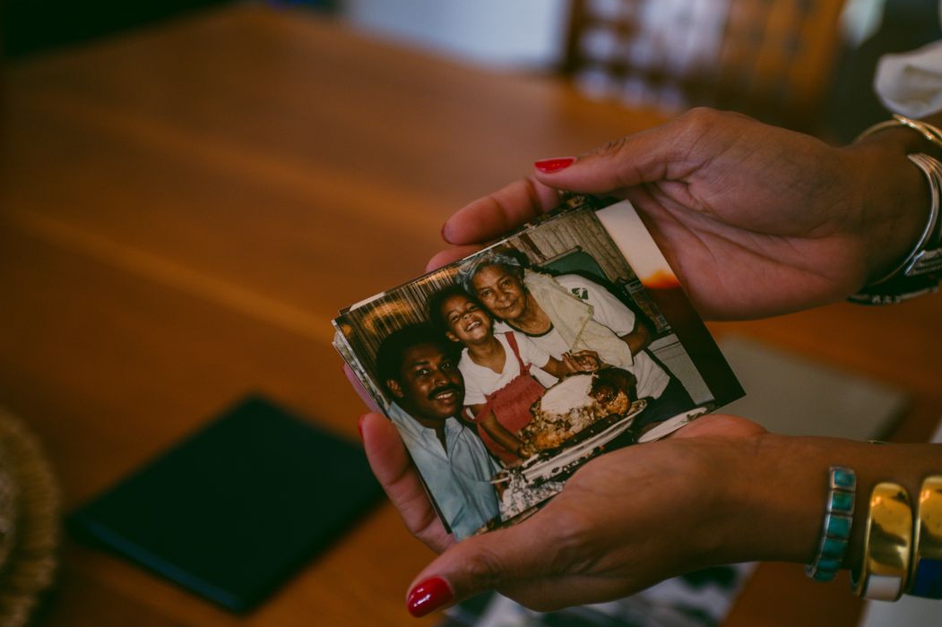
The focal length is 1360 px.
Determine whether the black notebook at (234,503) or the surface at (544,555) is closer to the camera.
surface at (544,555)
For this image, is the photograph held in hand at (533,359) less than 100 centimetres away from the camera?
yes
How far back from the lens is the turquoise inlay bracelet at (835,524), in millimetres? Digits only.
601
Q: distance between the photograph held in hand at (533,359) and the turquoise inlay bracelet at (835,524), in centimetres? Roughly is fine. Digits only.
17
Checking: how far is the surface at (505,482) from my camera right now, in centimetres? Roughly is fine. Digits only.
65
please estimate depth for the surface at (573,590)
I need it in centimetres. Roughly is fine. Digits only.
61
